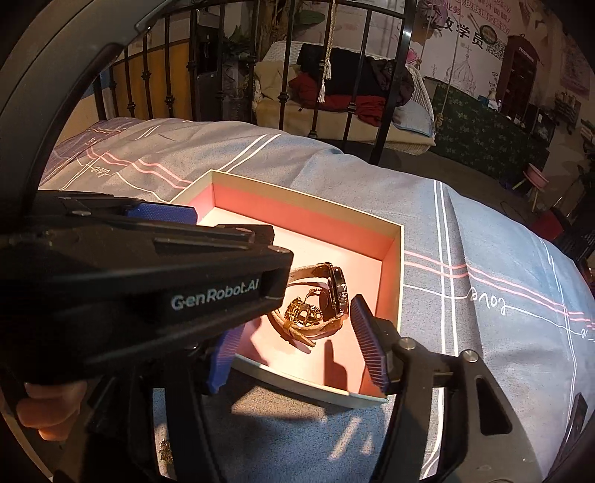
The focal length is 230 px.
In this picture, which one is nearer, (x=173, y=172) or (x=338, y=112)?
(x=173, y=172)

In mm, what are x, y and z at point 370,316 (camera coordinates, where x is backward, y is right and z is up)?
(-92, 32, -33)

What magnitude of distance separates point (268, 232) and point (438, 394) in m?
0.172

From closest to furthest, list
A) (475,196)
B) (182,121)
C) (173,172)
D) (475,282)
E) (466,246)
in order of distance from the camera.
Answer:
(475,282) < (466,246) < (173,172) < (182,121) < (475,196)

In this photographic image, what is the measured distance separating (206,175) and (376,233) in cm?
17.5

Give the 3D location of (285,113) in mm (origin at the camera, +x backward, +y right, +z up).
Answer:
(-1080, -56, 669)

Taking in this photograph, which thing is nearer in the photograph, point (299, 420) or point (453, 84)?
point (299, 420)

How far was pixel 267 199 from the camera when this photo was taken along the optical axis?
21.9 centimetres

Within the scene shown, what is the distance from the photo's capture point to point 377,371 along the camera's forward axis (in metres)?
0.069

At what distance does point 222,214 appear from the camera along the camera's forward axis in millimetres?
243

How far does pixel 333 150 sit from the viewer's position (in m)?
0.396

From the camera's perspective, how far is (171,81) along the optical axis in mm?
604

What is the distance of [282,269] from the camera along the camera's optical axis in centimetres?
7.1

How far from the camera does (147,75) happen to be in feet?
1.861

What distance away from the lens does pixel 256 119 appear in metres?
1.131

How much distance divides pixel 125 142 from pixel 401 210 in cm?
53.7

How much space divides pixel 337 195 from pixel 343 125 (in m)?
0.998

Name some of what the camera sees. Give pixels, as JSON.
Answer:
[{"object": "gold ring", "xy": [303, 314]}]
